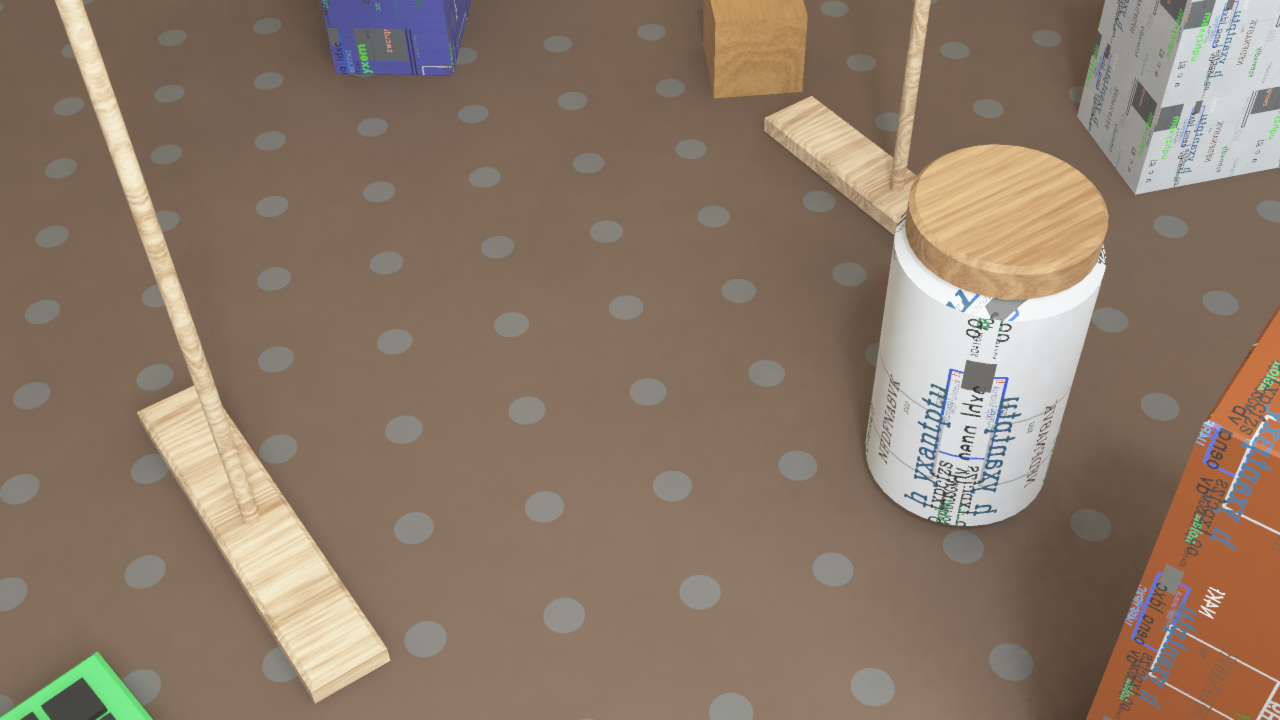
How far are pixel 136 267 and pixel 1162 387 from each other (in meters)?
0.46

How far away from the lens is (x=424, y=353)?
0.64m

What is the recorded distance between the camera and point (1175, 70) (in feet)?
2.12

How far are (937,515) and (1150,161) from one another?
232 mm

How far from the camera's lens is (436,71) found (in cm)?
77.2

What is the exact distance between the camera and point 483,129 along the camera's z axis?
29.24 inches

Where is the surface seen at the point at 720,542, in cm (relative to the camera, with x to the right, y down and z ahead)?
(3.1, 7.0, 56.5)

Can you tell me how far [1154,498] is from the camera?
0.57 m

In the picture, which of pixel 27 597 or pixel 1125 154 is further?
pixel 1125 154

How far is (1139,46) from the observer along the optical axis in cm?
66.7

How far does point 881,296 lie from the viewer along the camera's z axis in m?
0.66

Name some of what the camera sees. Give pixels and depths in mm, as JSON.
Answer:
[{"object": "jar", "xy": [983, 331], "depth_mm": 485}]

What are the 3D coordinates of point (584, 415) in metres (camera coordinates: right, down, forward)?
(-0.023, 0.023, 0.611)

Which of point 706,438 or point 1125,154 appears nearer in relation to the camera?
point 706,438

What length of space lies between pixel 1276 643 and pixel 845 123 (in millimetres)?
403

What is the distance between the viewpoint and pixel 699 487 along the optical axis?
0.58m

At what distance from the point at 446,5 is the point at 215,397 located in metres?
0.31
